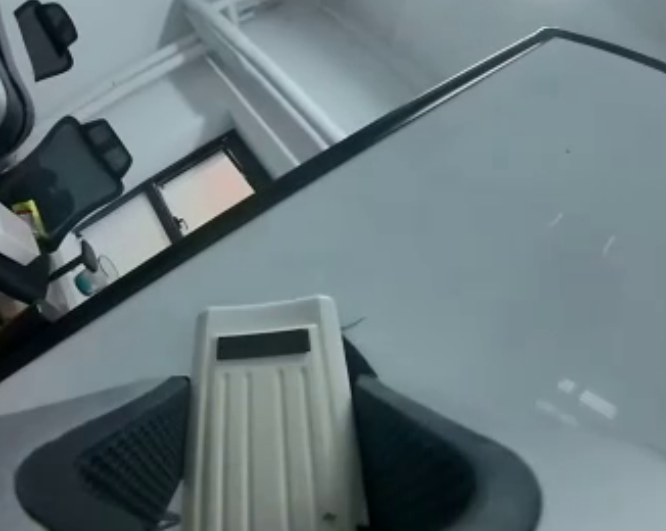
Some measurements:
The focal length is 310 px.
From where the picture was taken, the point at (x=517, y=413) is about 10 cm away.
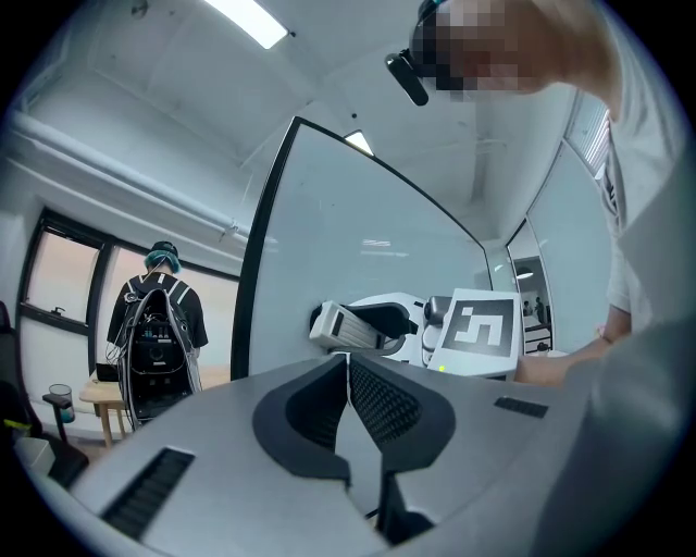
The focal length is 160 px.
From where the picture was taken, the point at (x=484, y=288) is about 71 cm away.
